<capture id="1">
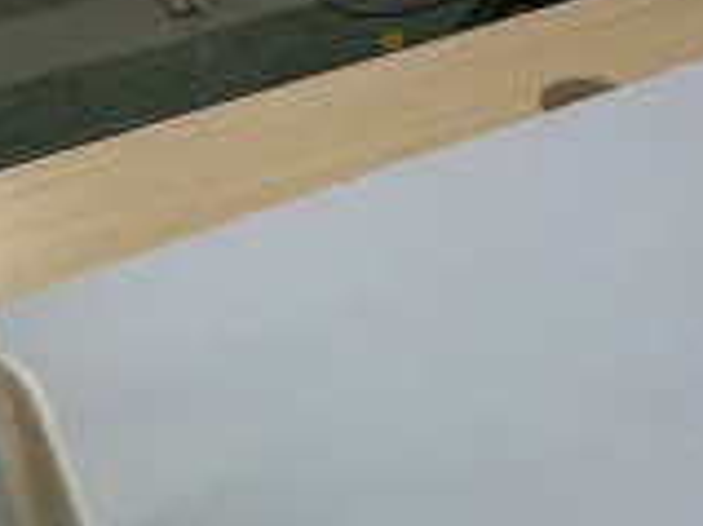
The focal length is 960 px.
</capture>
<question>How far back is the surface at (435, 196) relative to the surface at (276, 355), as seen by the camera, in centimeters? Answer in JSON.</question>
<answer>{"estimate_cm": 6.7}</answer>
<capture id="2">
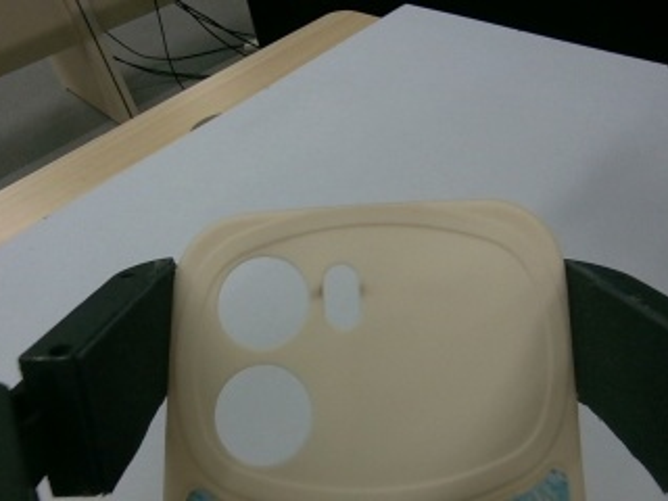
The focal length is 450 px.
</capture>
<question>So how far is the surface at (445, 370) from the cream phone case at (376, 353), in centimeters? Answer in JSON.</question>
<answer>{"estimate_cm": 1.3}</answer>
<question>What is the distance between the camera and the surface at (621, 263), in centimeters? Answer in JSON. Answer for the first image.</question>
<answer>{"estimate_cm": 36.9}</answer>
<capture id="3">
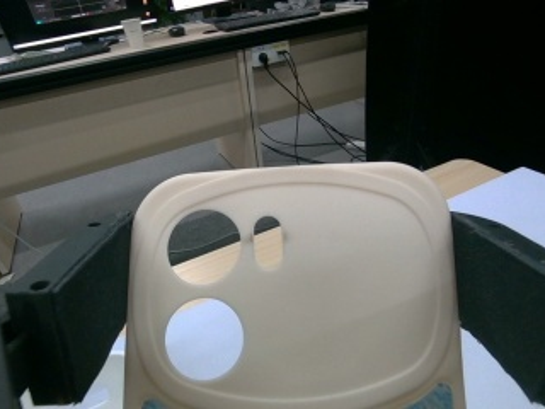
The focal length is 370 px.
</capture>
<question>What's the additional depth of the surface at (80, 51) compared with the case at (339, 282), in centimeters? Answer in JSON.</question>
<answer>{"estimate_cm": 124.3}</answer>
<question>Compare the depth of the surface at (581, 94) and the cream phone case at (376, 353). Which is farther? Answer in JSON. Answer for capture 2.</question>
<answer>{"estimate": "surface at (581, 94)"}</answer>
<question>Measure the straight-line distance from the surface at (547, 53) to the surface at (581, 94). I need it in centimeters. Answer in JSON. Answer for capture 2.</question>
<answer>{"estimate_cm": 6.3}</answer>
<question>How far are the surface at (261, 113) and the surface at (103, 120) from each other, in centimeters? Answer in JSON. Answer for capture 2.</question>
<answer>{"estimate_cm": 157.0}</answer>
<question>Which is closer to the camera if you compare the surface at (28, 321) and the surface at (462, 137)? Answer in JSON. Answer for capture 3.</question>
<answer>{"estimate": "surface at (28, 321)"}</answer>
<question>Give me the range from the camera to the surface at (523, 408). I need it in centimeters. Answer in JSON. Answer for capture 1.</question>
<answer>{"estimate_cm": 31.5}</answer>
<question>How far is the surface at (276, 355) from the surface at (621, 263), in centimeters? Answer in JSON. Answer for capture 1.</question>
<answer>{"estimate_cm": 13.8}</answer>
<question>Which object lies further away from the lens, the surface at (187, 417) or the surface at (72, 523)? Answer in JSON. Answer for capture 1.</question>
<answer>{"estimate": "surface at (187, 417)"}</answer>
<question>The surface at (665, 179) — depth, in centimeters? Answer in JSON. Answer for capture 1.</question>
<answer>{"estimate_cm": 40.9}</answer>
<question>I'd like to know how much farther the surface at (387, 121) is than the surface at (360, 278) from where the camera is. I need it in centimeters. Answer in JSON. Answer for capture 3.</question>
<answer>{"estimate_cm": 130.0}</answer>
